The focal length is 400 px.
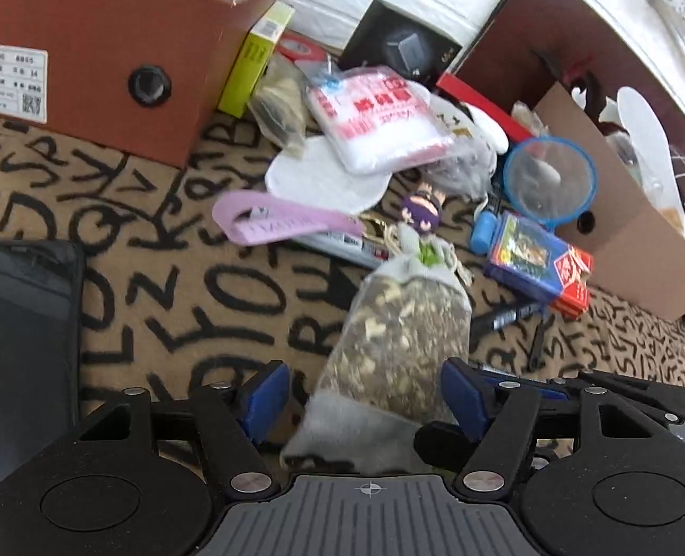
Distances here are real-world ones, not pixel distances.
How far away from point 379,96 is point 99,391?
287mm

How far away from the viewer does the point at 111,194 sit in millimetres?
188

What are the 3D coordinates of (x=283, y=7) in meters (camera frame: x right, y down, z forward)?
(-0.056, -0.238, 0.288)

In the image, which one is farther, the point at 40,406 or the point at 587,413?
the point at 40,406

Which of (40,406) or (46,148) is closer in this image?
(40,406)

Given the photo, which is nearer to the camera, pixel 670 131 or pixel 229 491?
pixel 229 491

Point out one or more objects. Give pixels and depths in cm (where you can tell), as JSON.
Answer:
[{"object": "purple strap", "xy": [272, 226], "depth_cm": 19.8}, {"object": "black phone", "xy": [8, 364]}, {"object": "doll", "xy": [423, 210], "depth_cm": 27.1}, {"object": "cardboard box", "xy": [643, 242], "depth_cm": 32.4}, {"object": "brown shoebox", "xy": [103, 67], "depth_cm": 16.3}, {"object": "card box", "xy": [537, 263], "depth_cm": 28.3}]

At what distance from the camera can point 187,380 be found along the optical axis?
0.15 metres

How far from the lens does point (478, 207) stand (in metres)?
0.34

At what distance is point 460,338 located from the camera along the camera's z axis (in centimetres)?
15.5

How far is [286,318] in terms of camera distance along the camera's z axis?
0.639ft

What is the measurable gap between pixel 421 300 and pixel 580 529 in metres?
0.12

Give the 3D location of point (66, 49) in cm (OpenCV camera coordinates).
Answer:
(-15.3, -12.2, 14.9)

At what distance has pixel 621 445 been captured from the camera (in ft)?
0.20

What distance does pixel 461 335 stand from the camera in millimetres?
157

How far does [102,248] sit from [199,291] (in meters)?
0.06

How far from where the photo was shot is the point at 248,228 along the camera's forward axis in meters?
0.19

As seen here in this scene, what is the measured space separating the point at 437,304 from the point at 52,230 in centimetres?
18.6
